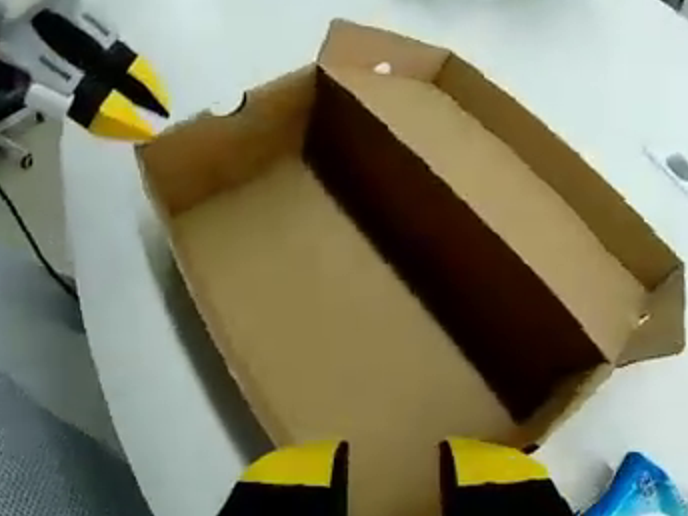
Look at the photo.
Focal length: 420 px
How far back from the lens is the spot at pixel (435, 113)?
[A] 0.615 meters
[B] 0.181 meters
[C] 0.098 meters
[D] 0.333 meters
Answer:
D
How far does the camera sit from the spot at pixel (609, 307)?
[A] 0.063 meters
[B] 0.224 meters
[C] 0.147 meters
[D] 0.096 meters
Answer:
B
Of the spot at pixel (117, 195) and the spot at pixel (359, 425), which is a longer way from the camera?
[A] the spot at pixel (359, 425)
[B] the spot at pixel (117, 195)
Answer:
B
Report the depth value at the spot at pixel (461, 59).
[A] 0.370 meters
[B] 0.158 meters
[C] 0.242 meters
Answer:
A
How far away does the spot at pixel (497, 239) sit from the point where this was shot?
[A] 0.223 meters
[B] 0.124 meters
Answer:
A
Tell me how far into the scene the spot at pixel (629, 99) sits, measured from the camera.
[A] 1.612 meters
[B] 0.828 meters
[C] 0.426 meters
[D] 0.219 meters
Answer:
C
